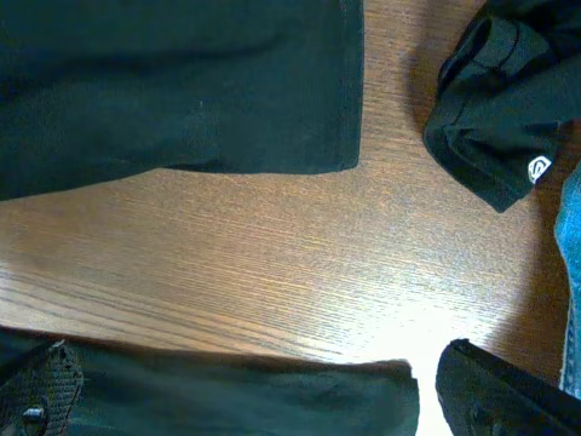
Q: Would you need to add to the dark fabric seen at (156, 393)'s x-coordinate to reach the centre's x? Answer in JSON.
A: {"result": "yes"}
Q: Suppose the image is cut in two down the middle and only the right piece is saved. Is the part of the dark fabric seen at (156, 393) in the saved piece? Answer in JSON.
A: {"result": "no"}
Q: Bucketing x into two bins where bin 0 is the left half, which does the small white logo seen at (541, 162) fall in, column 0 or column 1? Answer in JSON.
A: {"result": "column 1"}
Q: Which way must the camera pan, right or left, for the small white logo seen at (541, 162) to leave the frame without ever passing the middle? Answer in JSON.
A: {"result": "left"}
